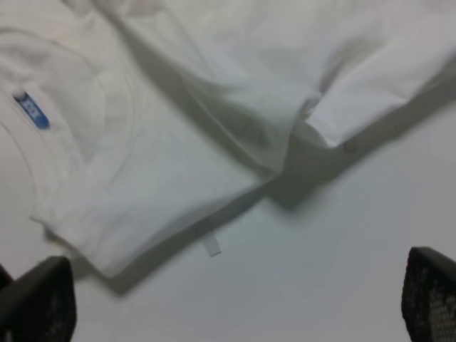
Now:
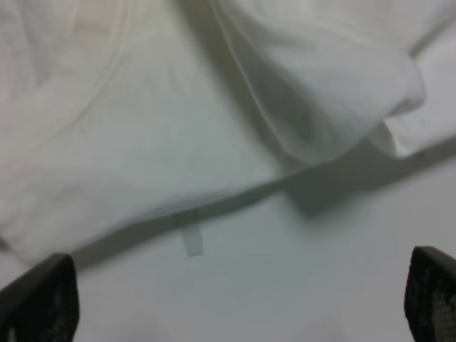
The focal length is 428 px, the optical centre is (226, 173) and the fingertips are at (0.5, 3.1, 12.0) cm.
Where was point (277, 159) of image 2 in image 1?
[253, 171]
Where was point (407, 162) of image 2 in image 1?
[346, 157]
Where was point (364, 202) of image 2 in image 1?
[324, 192]
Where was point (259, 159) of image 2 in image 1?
[242, 174]
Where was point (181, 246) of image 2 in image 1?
[203, 251]
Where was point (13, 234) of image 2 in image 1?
[89, 252]
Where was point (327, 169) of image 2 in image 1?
[292, 174]
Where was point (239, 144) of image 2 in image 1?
[225, 167]
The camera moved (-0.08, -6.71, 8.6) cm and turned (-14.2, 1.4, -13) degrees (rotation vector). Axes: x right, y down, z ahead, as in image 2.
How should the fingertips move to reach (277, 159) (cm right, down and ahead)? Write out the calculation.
Same point in image 1: (253, 171)
Lens distortion: small
Without the rotation = (253, 171) rotated by (14.2, -1.4, 13) degrees = (255, 69)
Parallax in y = 69 - 159 = -90 px
Pixels from centre = 69 - 173 = -104 px
Depth = (focal length * move down - pixels from centre * move ahead) / parallax = (428 * (-6.71) - (-104) * 8.6) / (-90) = (-2871.88 - (-894.4)) / (-90) = -1977.48 / (-90) = 22.0 cm
Right of the camera = (x - centre x) * depth / focal length = (277 - 226) * 22.0 / 428 = 2.6 cm
Down from the camera = (y - centre y) * depth / focal length = (159 - 173) * 22.0 / 428 = -0.7 cm
From the fingertips = (right, down, depth) - fingertips = (2.6, -0.7, 22.0) - (0.5, 3.1, 12.0) = (2.1, -3.8, 10.0) cm
If I closed now, would that point be between the fingertips? no
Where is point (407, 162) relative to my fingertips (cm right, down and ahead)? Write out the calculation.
Same point in image 1: (346, 157)
Lens distortion: small
Without the rotation = (346, 157) rotated by (14.2, -1.4, 13) degrees = (351, 77)
Parallax in y = 77 - 162 = -85 px
Pixels from centre = 77 - 173 = -96 px
Depth = (focal length * move down - pixels from centre * move ahead) / parallax = (428 * (-6.71) - (-96) * 8.6) / (-85) = (-2871.88 - (-825.6)) / (-85) = -2046.28 / (-85) = 24.1 cm
Right of the camera = (x - centre x) * depth / focal length = (407 - 226) * 24.1 / 428 = 10.2 cm
Down from the camera = (y - centre y) * depth / focal length = (162 - 173) * 24.1 / 428 = -0.6 cm
From the fingertips = (right, down, depth) - fingertips = (10.2, -0.6, 24.1) - (0.5, 3.1, 12.0) = (9.7, -3.7, 12.1) cm
If I closed now, would that point be between the fingertips? no
